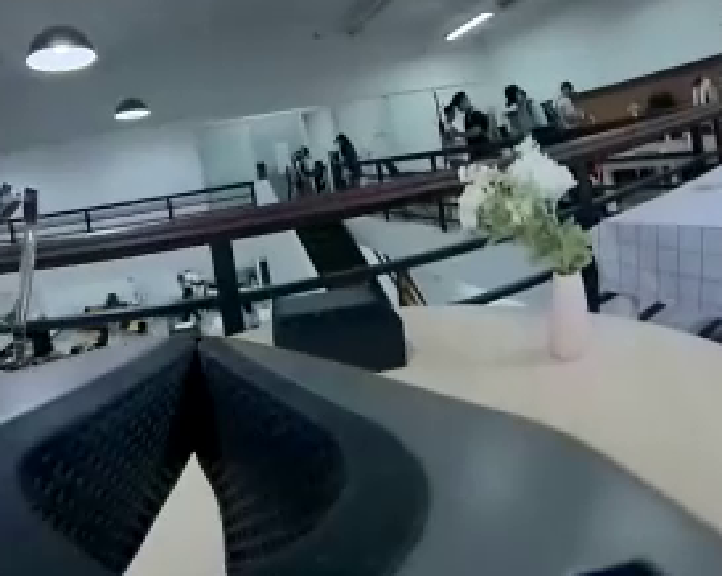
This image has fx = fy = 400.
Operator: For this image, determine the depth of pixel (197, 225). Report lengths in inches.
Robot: Depth: 37.0 inches.
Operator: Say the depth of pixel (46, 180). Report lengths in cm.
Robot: 386.9 centimeters, roughly.
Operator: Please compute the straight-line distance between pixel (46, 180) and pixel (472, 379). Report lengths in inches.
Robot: Straight line: 210.5 inches.
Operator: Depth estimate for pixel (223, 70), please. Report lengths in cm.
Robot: Approximately 425.1 centimeters.
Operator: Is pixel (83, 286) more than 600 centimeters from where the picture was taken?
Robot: Nope
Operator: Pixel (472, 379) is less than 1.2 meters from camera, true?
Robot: Yep
